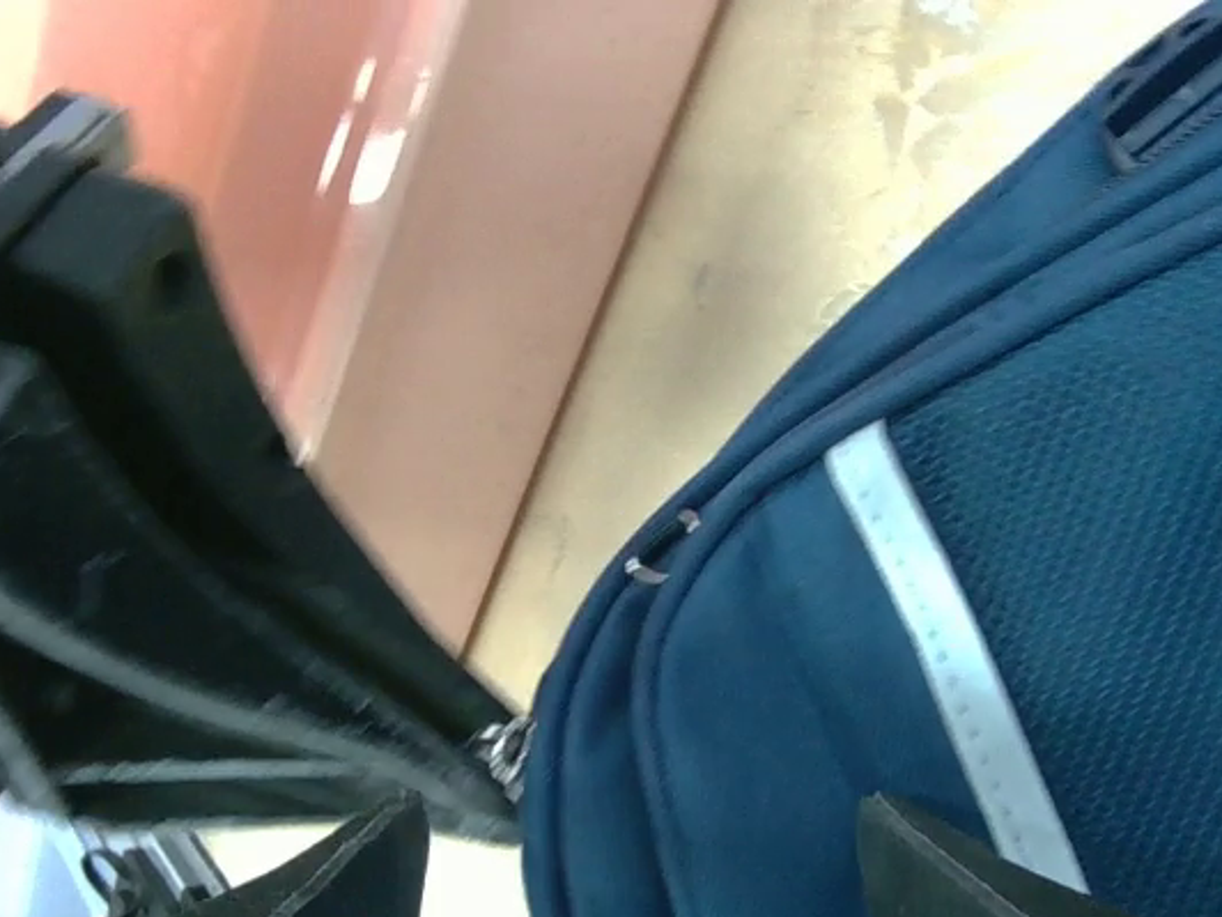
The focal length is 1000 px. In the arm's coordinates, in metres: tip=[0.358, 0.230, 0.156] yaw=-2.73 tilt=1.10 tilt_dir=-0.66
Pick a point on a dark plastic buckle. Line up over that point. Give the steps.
Dark plastic buckle: at (1200, 58)
Spot straight below the gripper: (682, 806)
Offset right in the picture ≈ 0.073 m
Offset up in the picture ≈ 0.108 m
Picture right, in the arm's axes = (cos(yaw), sin(yaw)) = (cos(-2.73), sin(-2.73)) = (-0.916, -0.400)
Picture up, in the arm's axes = (-sin(yaw), cos(yaw)) = (0.400, -0.916)
Move = offset right × picture right + offset up × picture up = 0.073 × (-0.916, -0.400) + 0.108 × (0.400, -0.916) = (-0.024, -0.128) m
Target = tip + move = (0.358, 0.230) + (-0.024, -0.128) = (0.334, 0.102) m
Length of the move = √((-0.024)² + (-0.128)²) = 0.130 m
Lined up already (within 0.02 m)? 0.130 ≥ 0.02, so no
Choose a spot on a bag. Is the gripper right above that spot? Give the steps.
Bag: at (1126, 573)
Spot straight below the gripper: (682, 806)
Offset right in the picture ≈ 0.060 m
Offset up in the picture ≈ 0.032 m
Picture right, in the arm's axes = (cos(yaw), sin(yaw)) = (cos(-2.73), sin(-2.73)) = (-0.916, -0.400)
Picture up, in the arm's axes = (-sin(yaw), cos(yaw)) = (0.400, -0.916)
Move = offset right × picture right + offset up × picture up = 0.060 × (-0.916, -0.400) + 0.032 × (0.400, -0.916) = (-0.042, -0.053) m
Target = tip + move = (0.358, 0.230) + (-0.042, -0.053) = (0.316, 0.177) m
Length of the move = √((-0.042)² + (-0.053)²) = 0.068 m
Lined up (within 0.02 m)? 0.068 ≥ 0.02, so no
